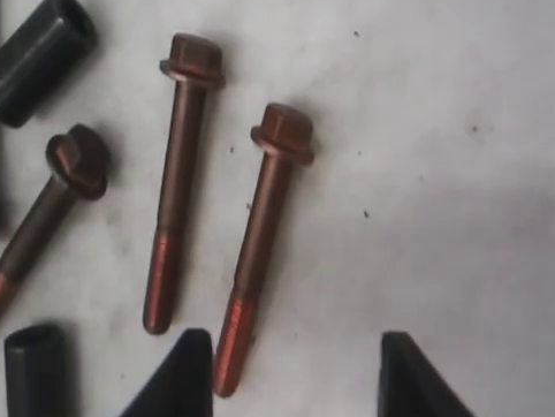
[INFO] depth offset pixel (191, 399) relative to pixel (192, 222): -74 mm
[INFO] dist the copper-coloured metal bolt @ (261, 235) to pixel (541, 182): 76 mm
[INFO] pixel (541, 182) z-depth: 149 mm
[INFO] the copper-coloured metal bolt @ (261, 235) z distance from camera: 158 mm
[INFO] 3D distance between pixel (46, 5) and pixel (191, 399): 115 mm
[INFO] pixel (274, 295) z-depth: 171 mm
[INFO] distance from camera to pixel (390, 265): 162 mm
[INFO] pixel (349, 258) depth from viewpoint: 164 mm
